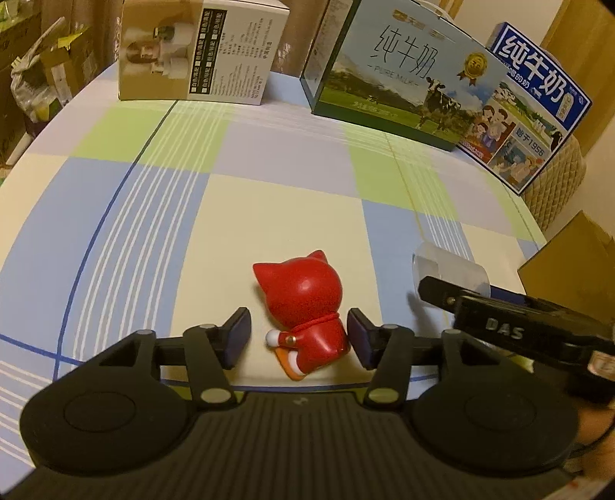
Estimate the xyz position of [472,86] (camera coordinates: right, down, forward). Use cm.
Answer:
(26.0, -24.0, 33.0)

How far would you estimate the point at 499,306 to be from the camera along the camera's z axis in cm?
13.9

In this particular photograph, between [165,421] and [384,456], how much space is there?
45 mm

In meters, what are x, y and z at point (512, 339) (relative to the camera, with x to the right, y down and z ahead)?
(0.124, 0.055, 0.128)

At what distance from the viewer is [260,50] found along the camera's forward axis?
265mm

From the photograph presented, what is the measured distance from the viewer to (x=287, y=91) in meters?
0.379

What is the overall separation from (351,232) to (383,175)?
4.43 inches

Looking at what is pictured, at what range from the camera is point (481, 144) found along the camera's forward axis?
17.69 inches

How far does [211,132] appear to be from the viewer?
270 mm

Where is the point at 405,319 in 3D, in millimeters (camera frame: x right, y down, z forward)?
(82, 58, 209)

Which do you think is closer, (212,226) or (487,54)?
(212,226)

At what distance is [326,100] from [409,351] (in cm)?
33.7

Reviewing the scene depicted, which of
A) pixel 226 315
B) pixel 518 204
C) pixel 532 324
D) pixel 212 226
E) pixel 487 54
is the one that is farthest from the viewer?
pixel 518 204

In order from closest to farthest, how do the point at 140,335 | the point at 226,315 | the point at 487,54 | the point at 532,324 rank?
the point at 140,335
the point at 532,324
the point at 226,315
the point at 487,54

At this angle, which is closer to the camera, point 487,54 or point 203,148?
point 203,148

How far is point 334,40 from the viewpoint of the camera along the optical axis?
11.13 inches

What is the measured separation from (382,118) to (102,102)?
0.373 metres

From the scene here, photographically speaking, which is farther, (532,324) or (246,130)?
(246,130)

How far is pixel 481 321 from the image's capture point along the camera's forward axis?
0.143m

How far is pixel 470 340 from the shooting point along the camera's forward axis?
8.3 centimetres

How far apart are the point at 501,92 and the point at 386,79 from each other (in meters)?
0.258

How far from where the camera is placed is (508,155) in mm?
433

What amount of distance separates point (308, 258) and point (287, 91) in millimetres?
324
